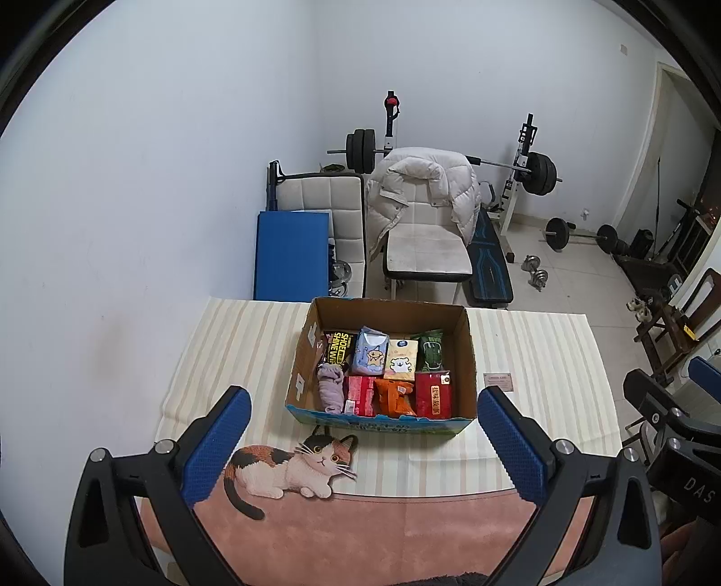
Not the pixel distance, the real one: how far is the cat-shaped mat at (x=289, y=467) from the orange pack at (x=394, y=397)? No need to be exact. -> 25 centimetres.
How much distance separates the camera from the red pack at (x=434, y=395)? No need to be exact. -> 50 centimetres.
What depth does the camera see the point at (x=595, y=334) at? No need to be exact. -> 139 centimetres.
